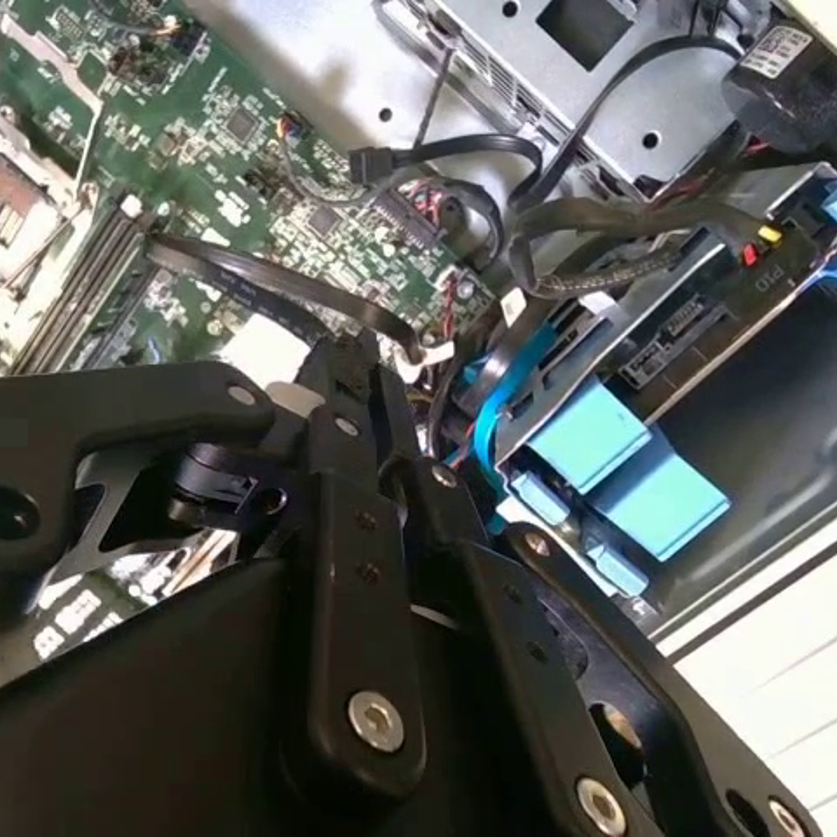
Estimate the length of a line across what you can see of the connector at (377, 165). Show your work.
True span ≈ 2.0 cm
Endpoints: (349, 165), (396, 165)
Span in the image = 396 − 349 = 47 px
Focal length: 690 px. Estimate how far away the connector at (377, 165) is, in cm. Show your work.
Depth = focal length × true span ÷ span in the image = 690 × 2.0 ÷ 47 = 29.4 cm
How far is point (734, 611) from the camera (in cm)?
18.8
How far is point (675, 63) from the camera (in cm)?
21.1
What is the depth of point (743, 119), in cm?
19.8
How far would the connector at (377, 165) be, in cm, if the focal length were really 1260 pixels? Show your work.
Depth = focal length × true span ÷ span in the image = 1260 × 2.0 ÷ 47 = 53.6 cm
